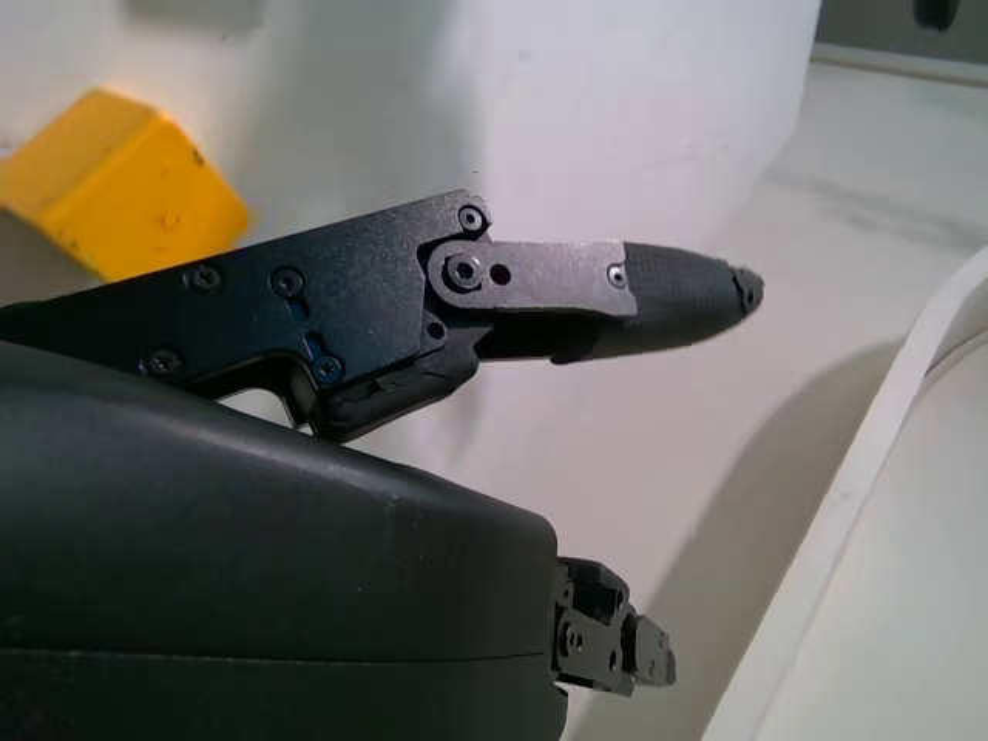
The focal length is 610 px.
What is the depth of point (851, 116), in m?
1.213
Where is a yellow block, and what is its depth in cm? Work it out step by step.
Location: (116, 184)
Endpoints: (64, 250), (189, 137)
Apparent size = sqrt((189 - 64)^2 + (250 - 137)^2) = 169 px
Physical size ≈ 4.9 cm
Distance from the camera = focal length * physical size / apparent size = 610 * 4.9 / 169 = 17.7 cm
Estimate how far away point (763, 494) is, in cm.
80.8
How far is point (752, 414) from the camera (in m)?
0.878
